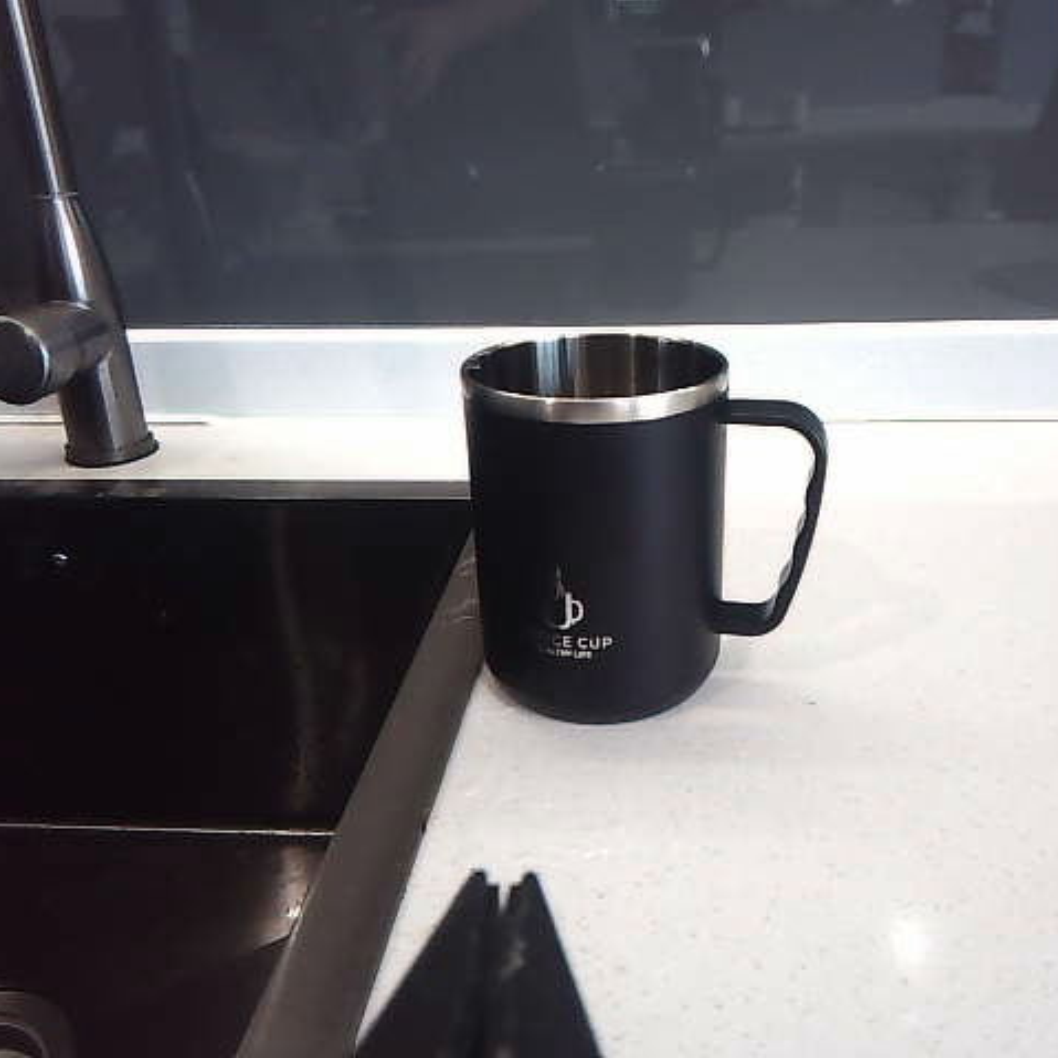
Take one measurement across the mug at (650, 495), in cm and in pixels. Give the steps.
True size ≈ 12.4 cm
Endpoints: (638, 334), (667, 711)
Apparent size = sqrt((667 - 638)^2 + (711 - 334)^2) = 378 px
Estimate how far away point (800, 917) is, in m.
0.248
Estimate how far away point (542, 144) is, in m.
0.575
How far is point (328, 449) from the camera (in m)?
0.573
